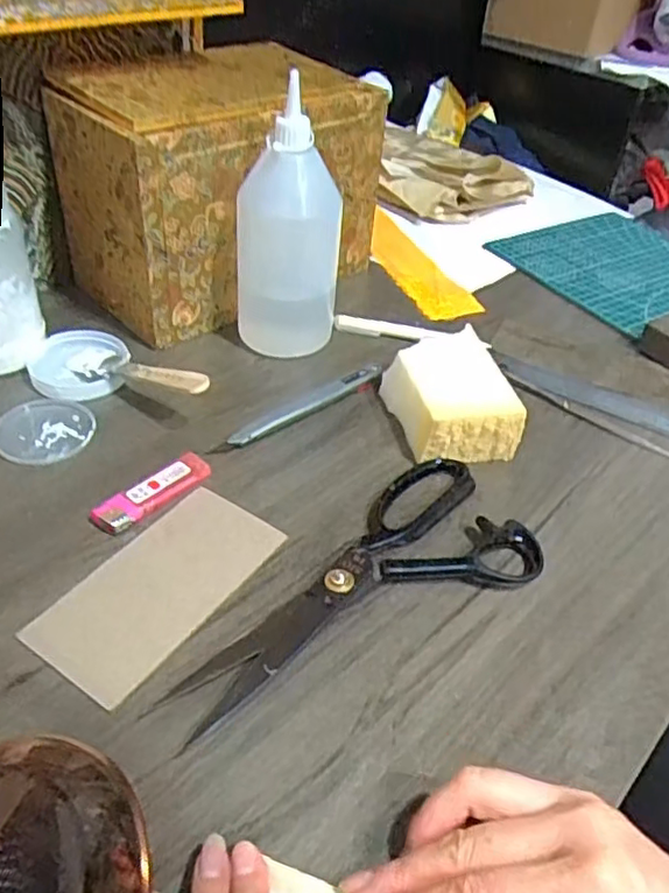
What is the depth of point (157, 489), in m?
0.429
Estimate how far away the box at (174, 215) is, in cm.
59.3
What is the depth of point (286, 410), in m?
0.507
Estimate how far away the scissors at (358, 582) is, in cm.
40.1
